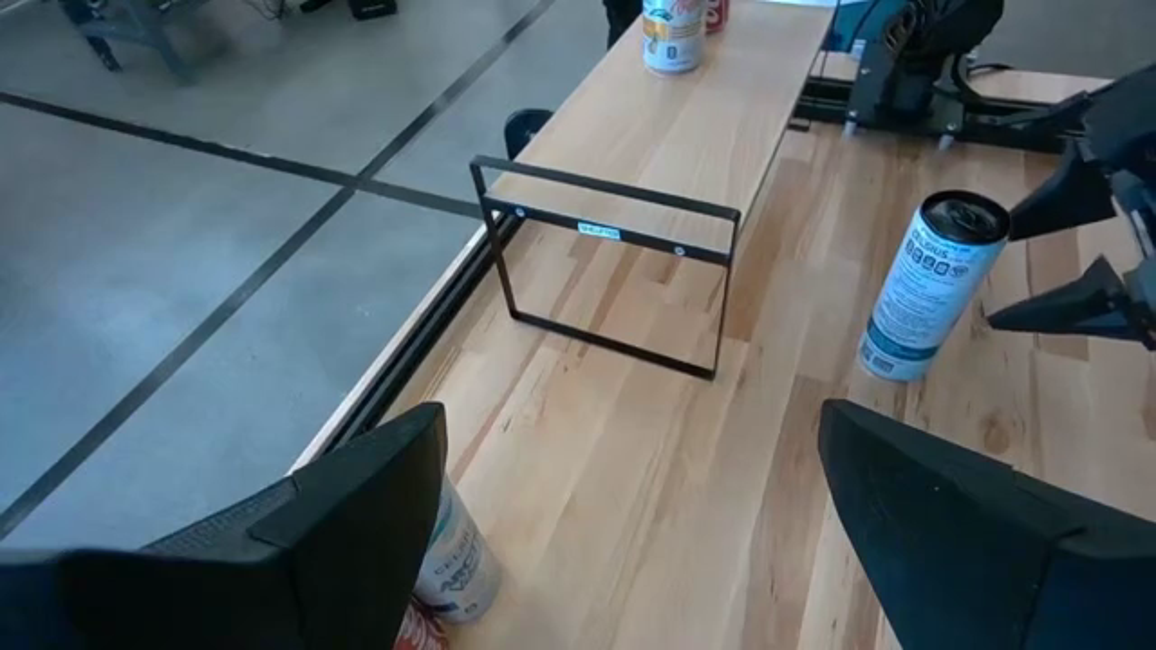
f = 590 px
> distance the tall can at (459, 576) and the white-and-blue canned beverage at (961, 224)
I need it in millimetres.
It's about 390 mm.
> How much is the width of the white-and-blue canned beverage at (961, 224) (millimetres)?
About 56 mm, judging by the image.
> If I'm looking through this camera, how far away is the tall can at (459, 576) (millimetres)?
It's about 349 mm away.
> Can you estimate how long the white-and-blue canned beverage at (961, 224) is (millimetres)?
Somewhere around 159 mm.
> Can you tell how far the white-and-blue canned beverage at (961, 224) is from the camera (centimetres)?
I'd estimate 38.0 cm.
